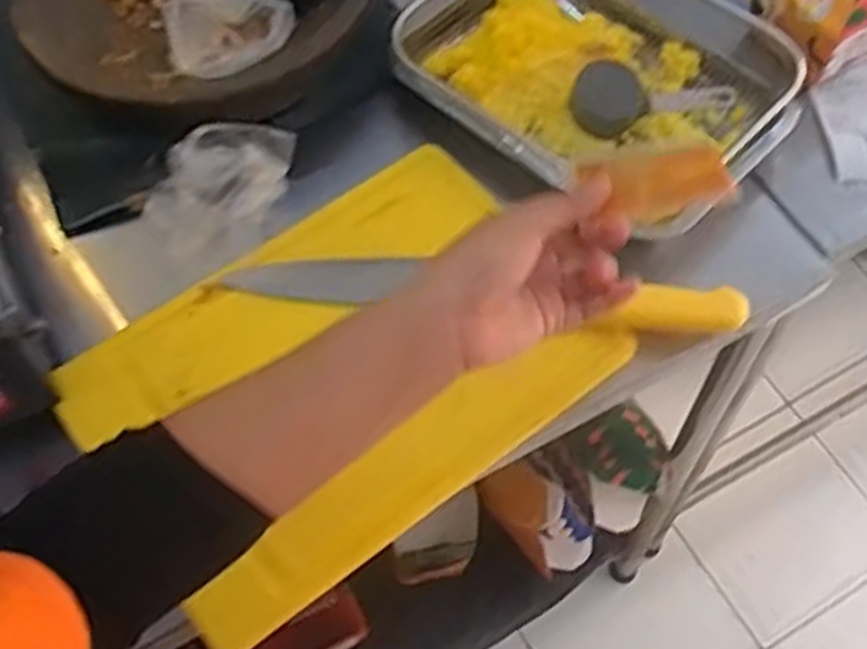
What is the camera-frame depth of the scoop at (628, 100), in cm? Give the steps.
Edge pixels: (579, 72), (727, 109)
Real span across the view ≈ 12.1 cm
Apparent span = √((727 - 579)² + (109 - 72)²) = 153 px
Focal length ≈ 940 px
Distance = focal length · real span / apparent span = 940 · 12.1 / 153 = 74.3 cm
